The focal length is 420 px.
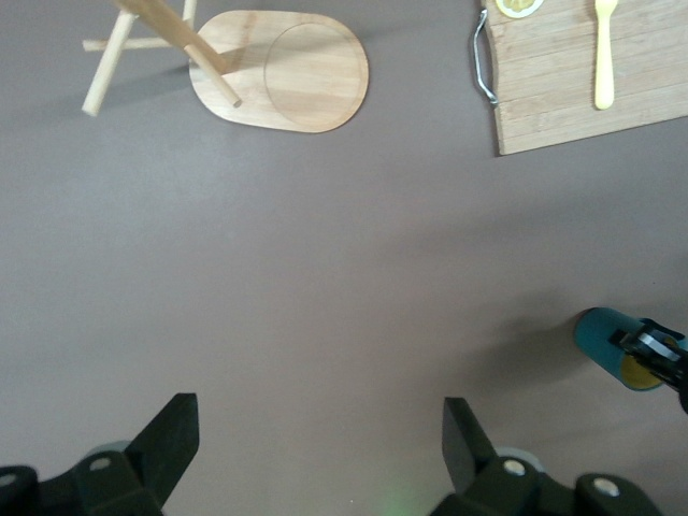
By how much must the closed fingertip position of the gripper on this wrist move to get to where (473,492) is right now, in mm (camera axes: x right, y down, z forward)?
(39, -9, -70)

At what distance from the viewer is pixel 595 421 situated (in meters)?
0.649

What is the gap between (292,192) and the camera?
0.553m

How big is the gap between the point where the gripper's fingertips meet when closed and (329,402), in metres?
0.486

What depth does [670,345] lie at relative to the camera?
466mm

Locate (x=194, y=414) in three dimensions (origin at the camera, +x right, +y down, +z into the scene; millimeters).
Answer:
(-55, 55, 150)

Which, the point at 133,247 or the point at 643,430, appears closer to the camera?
the point at 133,247

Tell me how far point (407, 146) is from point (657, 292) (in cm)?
42.7

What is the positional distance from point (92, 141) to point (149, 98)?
94 millimetres

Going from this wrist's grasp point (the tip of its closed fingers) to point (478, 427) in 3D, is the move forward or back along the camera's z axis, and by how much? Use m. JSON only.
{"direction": "back", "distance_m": 0.038}

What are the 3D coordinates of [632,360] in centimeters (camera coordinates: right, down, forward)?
(36.3, 12.5, 52.5)

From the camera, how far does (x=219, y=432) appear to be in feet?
2.074

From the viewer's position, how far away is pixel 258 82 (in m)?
0.510

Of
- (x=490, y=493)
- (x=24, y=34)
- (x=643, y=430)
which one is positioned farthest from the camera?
(x=643, y=430)

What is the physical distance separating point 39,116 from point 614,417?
92.4 centimetres

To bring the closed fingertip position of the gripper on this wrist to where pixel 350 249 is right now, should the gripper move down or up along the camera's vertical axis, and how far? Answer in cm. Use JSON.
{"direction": "up", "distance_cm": 8.0}

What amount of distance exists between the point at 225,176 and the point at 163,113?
108mm

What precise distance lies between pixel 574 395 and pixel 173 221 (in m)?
0.643

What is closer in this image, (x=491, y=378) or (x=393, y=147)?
(x=393, y=147)

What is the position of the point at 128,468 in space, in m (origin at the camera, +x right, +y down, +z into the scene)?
(-0.057, 0.053, 0.107)

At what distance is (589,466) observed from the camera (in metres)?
0.667

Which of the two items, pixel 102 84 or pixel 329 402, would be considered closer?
pixel 102 84

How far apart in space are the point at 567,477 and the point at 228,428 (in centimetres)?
54.8

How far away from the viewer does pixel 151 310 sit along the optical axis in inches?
22.97

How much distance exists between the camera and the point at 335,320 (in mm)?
596

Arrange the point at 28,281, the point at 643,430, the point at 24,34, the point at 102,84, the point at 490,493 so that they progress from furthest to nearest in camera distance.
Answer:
the point at 643,430, the point at 28,281, the point at 24,34, the point at 102,84, the point at 490,493

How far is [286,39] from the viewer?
1.640 ft
